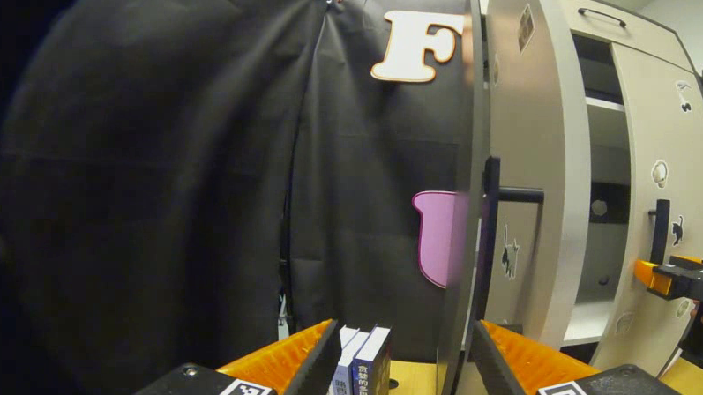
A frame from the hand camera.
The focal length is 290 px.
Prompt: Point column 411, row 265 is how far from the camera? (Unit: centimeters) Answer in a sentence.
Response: Point column 411, row 265 appears at a camera distance of 68.9 centimeters.

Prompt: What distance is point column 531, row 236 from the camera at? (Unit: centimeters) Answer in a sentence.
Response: The depth of point column 531, row 236 is 14.8 centimeters.

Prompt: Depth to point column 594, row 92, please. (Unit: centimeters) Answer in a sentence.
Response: The distance between the lens and point column 594, row 92 is 48.4 centimeters.

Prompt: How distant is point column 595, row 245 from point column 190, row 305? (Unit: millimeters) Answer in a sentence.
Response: Point column 595, row 245 lies at a distance from point column 190, row 305 of about 941 millimeters.

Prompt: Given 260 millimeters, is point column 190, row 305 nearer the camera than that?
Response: No.

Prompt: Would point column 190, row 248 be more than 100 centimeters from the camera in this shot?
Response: No.

